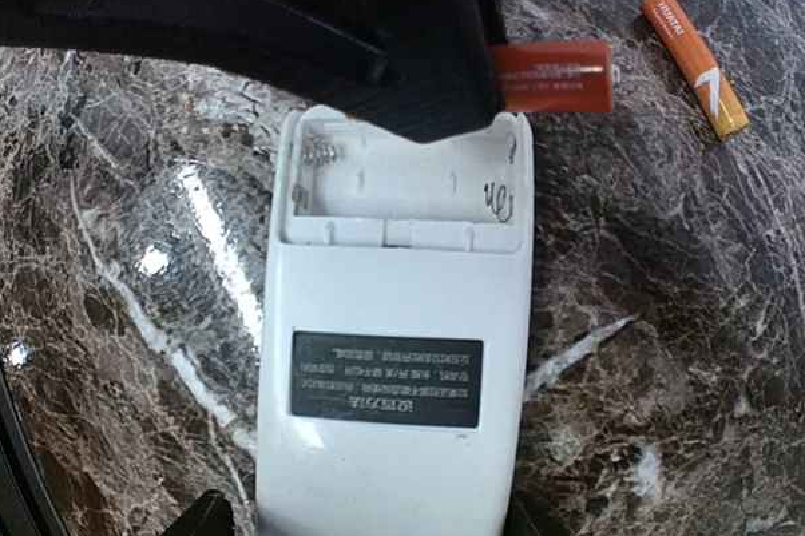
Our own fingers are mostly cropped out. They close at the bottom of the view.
**Question:** How far ahead of the fingertips, along the approach axis, is the battery @ (714, 92) in cm? Roughly is fine. Reply in plain English.
**Answer:** The forward distance from the fingertips along the tool axis to the battery @ (714, 92) is 4 cm.

**Question:** distance left right from fingers to the battery @ (714, 92) in cm? Roughly is fine. Reply in plain English.
**Answer:** The lateral move that lines the hand up with the battery @ (714, 92) is 9 cm to the right.

**Question:** Camera frame question: should the TCP go up or down to point at the battery @ (714, 92)? Reply in plain English.
**Answer:** Pointing the TCP at the battery @ (714, 92) means moving it in the image up.

